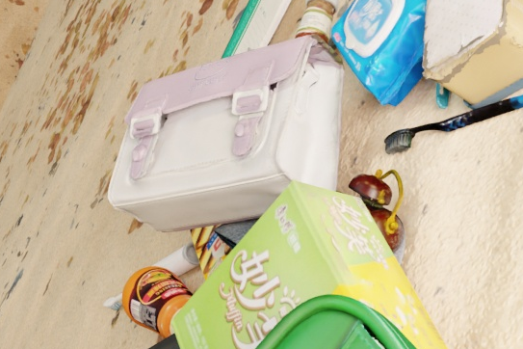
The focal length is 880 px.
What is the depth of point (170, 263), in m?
1.015
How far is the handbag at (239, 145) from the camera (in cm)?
77.7
